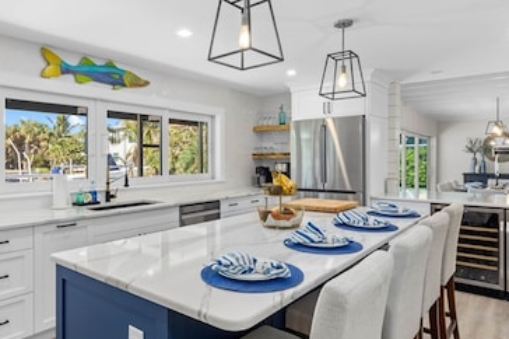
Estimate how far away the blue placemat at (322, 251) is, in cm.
176.0
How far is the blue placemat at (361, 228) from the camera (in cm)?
225.0
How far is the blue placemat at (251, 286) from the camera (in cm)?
129.2
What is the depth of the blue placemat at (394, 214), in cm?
265.8
